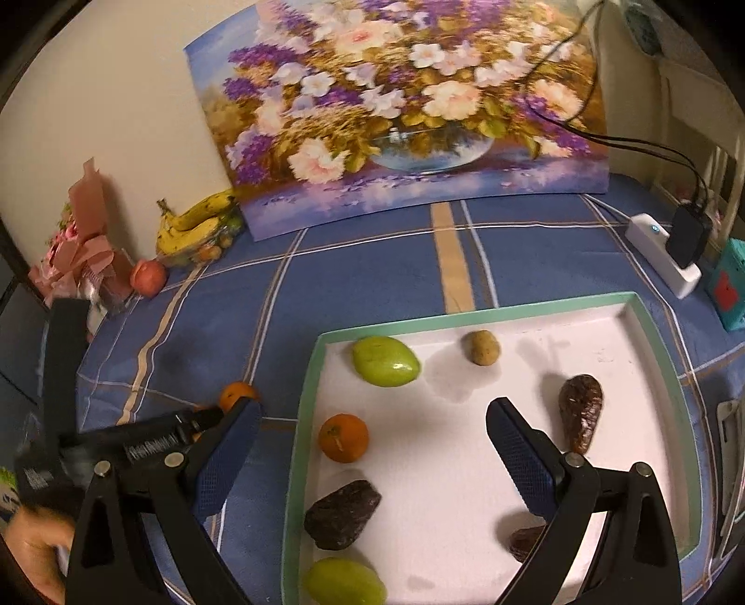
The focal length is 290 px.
Q1. In which direction, right or left, would the red apple at 148,277 travel across the frame if it were brought toward the middle?
A1. right

Q2. If the green fruit at 385,360 were spun around to face directly toward the red apple at 148,277, which side of the picture would it be facing, right or left?
A2. left

Q3. After spinning the image half a turn, is the fruit dish at 193,223 on the left-hand side?
A3. no

Q4. To move the fruit dish at 193,223 to the centre of the picture, should it be slid left or right?
A4. right

